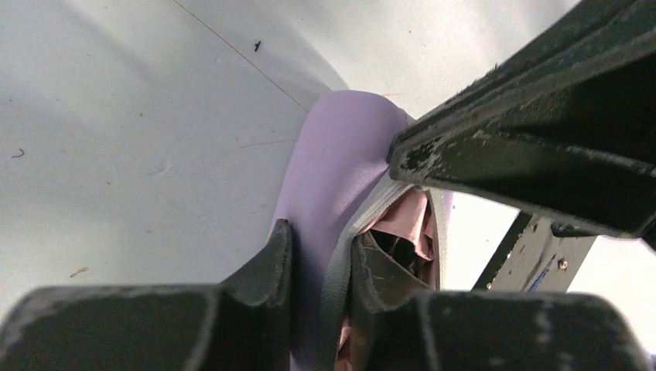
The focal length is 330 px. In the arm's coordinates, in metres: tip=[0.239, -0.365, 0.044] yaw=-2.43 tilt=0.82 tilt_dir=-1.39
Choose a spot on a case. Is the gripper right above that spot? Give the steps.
Case: at (341, 148)
Going straight down, the gripper lands at: (292, 208)
Error right in the image ~ 0.004 m
Error up in the image ~ 0.036 m
Image right, in the arm's axes = (cos(yaw), sin(yaw)) = (cos(-2.43), sin(-2.43)) = (-0.757, -0.653)
Image up, in the arm's axes = (-sin(yaw), cos(yaw)) = (0.653, -0.757)
Move = error right * image right + error up * image up = 0.004 * (-0.757, -0.653) + 0.036 * (0.653, -0.757) = (0.020, -0.030) m
Goal = tip + move = (0.239, -0.365) + (0.020, -0.030) = (0.259, -0.395) m
Distance to move = sqrt(0.020**2 + (-0.030)**2) = 0.036 m
Lined up (within 0.02 m)? 0.036 >= 0.02, so no
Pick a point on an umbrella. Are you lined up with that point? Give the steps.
Umbrella: at (411, 222)
Going straight down, the gripper lands at: (292, 208)
Error right in the image ~ 0.021 m
Error up in the image ~ 0.008 m (measured parallel to the ground, though from here the point appears below the landing spot)
Image right, in the arm's axes = (cos(yaw), sin(yaw)) = (cos(-2.43), sin(-2.43)) = (-0.757, -0.653)
Image up, in the arm's axes = (-sin(yaw), cos(yaw)) = (0.653, -0.757)
Move = error right * image right + error up * image up = 0.021 * (-0.757, -0.653) + 0.008 * (0.653, -0.757) = (-0.011, -0.020) m
Goal = tip + move = (0.239, -0.365) + (-0.011, -0.020) = (0.228, -0.385) m
Distance to move = sqrt((-0.011)**2 + (-0.020)**2) = 0.023 m
Lined up (within 0.02 m)? 0.023 >= 0.02, so no
